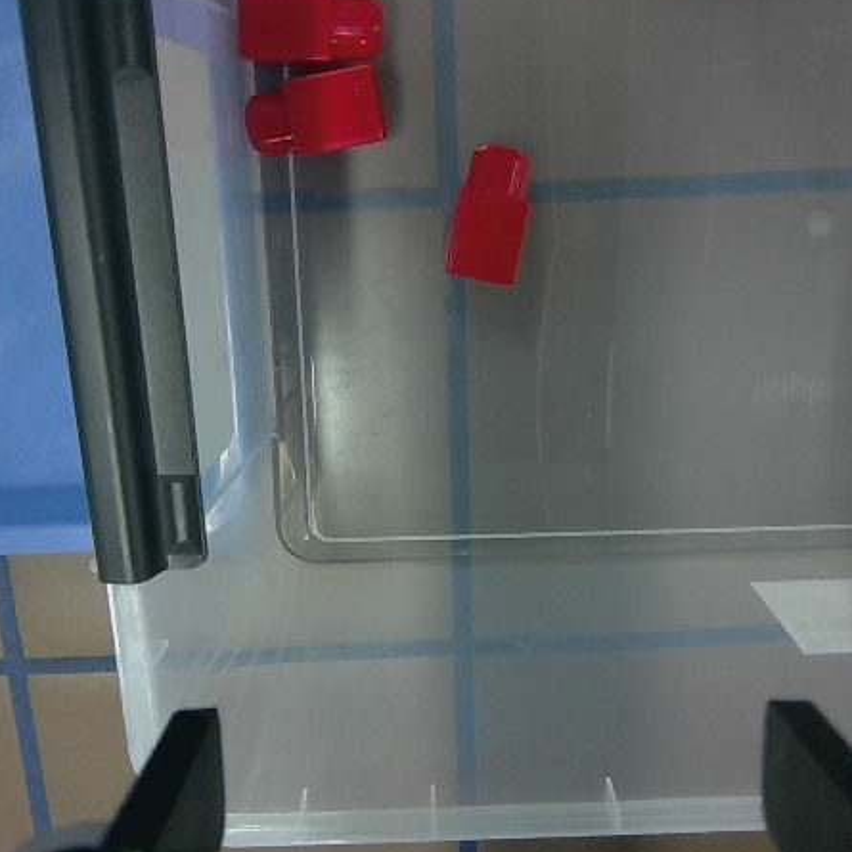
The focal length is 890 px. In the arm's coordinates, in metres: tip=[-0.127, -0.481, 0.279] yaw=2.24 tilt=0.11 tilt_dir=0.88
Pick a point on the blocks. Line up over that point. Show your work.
Blocks: at (493, 209)
Spot straight below the gripper: (433, 395)
Gap right in the picture ~ 0.025 m
Gap up in the picture ~ 0.088 m
Picture right, in the arm's axes = (cos(yaw), sin(yaw)) = (cos(2.24), sin(2.24)) = (-0.620, 0.784)
Picture up, in the arm's axes = (-sin(yaw), cos(yaw)) = (-0.784, -0.620)
Move = gap right * picture right + gap up * picture up = 0.025 * (-0.620, 0.784) + 0.088 * (-0.784, -0.620) = (-0.084, -0.035) m
Target = tip + move = (-0.127, -0.481) + (-0.084, -0.035) = (-0.211, -0.516) m
Length of the move = sqrt((-0.084)**2 + (-0.035)**2) = 0.091 m
Lined up before moving (within 0.02 m)? 0.091 >= 0.02, so no
